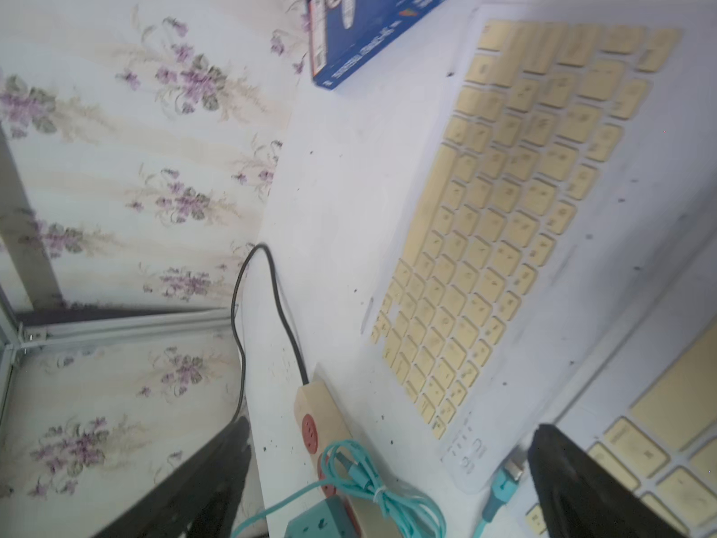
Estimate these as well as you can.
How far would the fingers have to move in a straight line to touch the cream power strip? 262 millimetres.
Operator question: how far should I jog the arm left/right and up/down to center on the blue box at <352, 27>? 30 millimetres left and 146 millimetres up.
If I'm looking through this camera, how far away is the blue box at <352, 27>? 264 millimetres.
